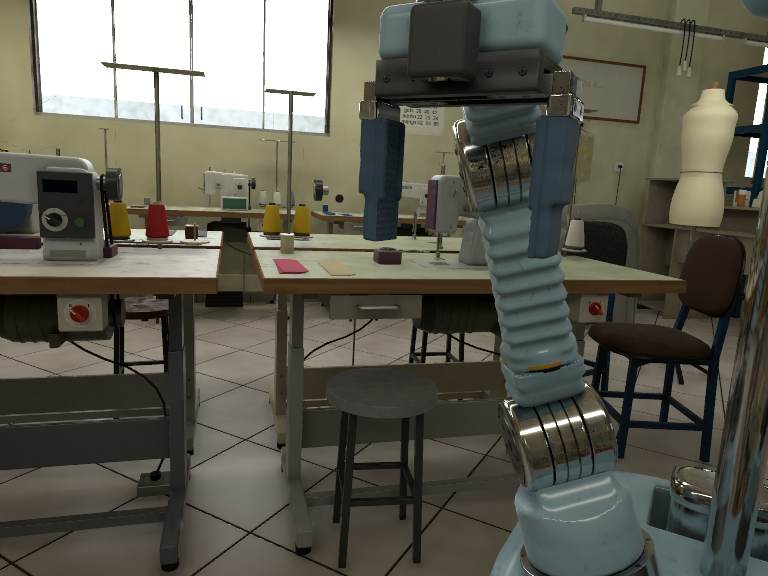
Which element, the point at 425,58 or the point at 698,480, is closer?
the point at 425,58

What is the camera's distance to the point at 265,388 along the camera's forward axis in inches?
106.57

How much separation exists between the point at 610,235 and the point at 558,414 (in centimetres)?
234.3

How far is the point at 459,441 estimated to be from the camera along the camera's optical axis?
7.360ft

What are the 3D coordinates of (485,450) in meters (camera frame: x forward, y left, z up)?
(2.177, -0.392, -0.628)

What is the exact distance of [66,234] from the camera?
1369 mm

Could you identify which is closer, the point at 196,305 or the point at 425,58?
the point at 425,58

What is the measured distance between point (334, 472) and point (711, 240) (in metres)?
1.69

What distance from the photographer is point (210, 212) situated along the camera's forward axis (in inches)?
147.98

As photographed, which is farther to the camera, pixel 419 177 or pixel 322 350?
pixel 419 177

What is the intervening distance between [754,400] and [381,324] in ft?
11.35

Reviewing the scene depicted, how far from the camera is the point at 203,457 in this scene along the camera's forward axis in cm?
201.0

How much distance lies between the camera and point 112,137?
4.10 m

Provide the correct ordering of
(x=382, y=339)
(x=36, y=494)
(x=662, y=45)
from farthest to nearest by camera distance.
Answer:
(x=662, y=45) > (x=382, y=339) > (x=36, y=494)

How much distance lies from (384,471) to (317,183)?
1.09 metres

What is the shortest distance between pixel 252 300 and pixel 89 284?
3395 millimetres

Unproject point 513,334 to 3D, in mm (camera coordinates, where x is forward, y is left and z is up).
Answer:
(626, -144, -52)

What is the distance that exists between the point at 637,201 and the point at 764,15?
522.4cm

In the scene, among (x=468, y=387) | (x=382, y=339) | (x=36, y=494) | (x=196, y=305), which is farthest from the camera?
(x=196, y=305)

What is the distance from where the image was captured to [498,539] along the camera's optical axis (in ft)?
5.33

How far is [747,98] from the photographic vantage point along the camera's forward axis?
5.47 m

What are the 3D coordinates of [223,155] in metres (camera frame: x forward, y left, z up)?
(4.324, 1.232, 1.017)

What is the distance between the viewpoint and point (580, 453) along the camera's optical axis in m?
0.64
